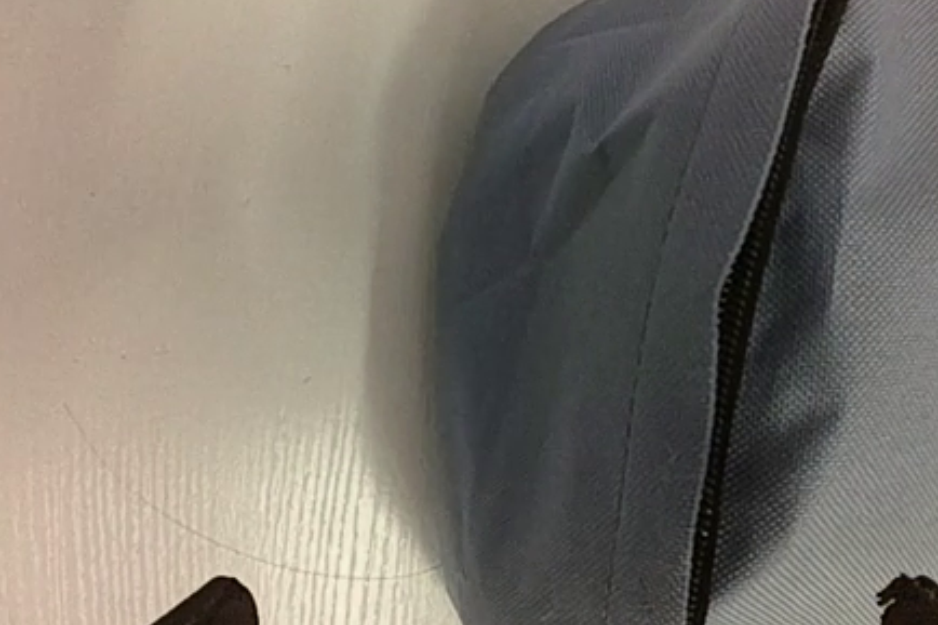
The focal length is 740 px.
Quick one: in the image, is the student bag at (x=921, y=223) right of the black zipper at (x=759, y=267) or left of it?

Right.

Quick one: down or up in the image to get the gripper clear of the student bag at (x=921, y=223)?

Down.

